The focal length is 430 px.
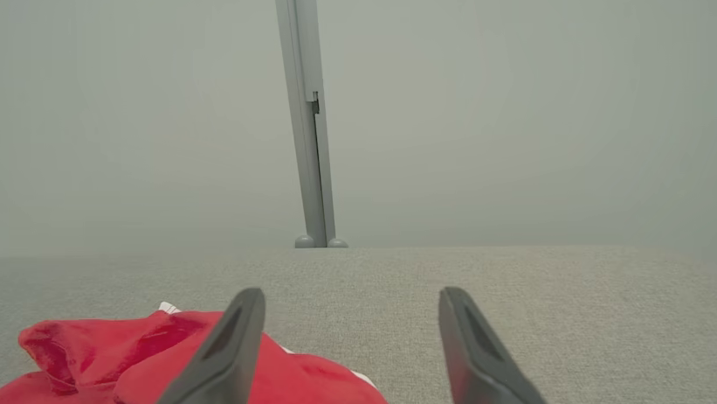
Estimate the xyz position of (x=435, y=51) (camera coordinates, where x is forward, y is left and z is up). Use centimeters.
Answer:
(67.7, -11.3, 22.1)

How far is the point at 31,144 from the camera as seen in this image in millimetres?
807

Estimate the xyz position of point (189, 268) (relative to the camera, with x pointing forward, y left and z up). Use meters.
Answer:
(0.464, 0.188, -0.073)

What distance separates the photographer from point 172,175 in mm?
805

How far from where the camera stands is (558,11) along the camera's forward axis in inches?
25.29

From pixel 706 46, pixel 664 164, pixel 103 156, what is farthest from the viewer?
pixel 103 156

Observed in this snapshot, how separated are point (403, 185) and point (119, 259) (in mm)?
454

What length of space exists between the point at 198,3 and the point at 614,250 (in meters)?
0.68

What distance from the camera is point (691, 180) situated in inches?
27.51

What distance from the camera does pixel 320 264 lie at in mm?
458

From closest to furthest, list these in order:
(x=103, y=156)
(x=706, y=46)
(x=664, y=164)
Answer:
1. (x=706, y=46)
2. (x=664, y=164)
3. (x=103, y=156)

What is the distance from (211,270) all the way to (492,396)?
42.3cm

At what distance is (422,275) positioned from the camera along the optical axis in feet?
1.38

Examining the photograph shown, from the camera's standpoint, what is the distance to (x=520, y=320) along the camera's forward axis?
342mm

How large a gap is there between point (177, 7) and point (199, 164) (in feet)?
0.83

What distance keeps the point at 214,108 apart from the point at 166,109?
0.286 feet

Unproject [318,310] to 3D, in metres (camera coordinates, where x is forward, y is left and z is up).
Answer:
(0.361, 0.035, -0.094)

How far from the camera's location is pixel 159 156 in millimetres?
793

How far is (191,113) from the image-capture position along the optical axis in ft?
2.49

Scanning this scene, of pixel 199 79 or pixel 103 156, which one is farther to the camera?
pixel 103 156

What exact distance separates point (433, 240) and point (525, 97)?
27.4 cm

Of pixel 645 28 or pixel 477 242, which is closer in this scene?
pixel 645 28
